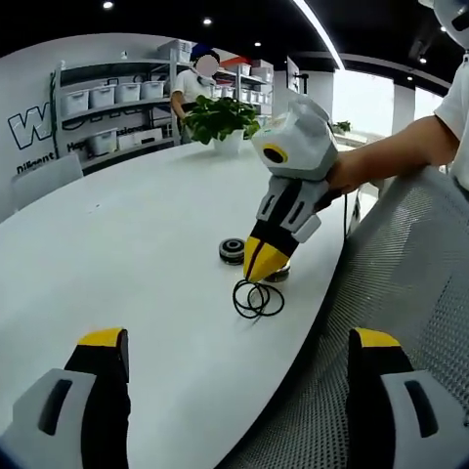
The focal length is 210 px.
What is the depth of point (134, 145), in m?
2.085
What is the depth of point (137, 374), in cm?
15.1
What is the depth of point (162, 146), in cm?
244.9
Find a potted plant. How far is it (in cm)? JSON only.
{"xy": [222, 117], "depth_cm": 78.7}
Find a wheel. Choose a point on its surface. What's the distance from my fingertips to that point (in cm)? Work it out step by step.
Where the fingertips would meet: at (253, 334), depth: about 11.6 cm
Wheel: at (230, 251), depth: about 28.8 cm
Forward = object depth - fingertip depth = 28.8 - 11.6 = 17.2 cm
Right of the fingertips: about -2.8 cm
Down from the fingertips: about -3.9 cm
Distance = sqrt(forward^2 + right^2 + down^2) = sqrt(17.2^2 + (-2.8)^2 + (-3.9)^2) = 17.9 cm
